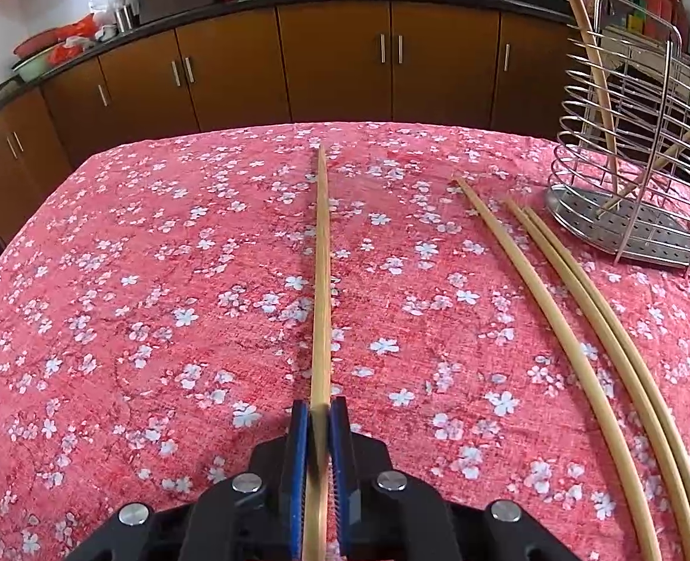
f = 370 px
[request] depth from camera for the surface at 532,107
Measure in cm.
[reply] 114.3 centimeters
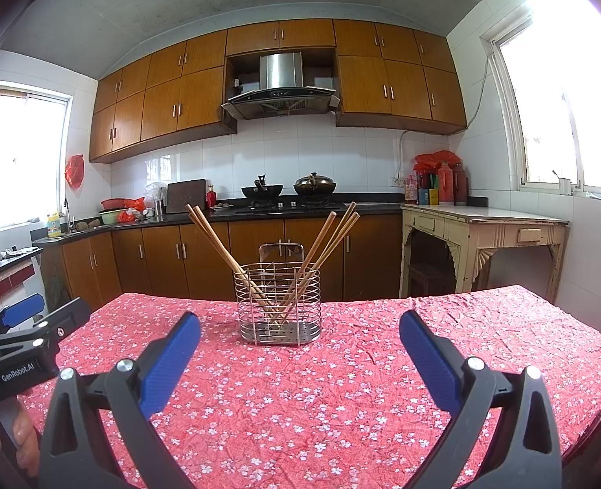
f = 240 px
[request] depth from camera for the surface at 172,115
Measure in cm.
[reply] 155.8 centimeters
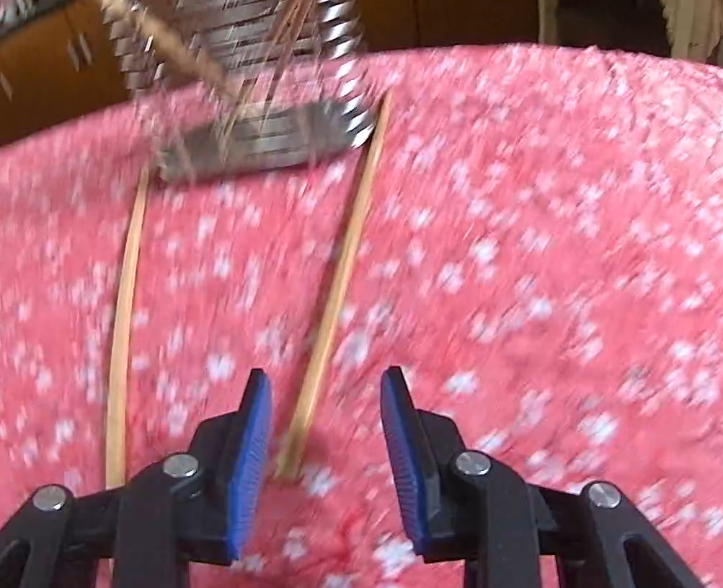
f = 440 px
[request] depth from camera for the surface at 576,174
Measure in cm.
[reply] 21.6 centimeters
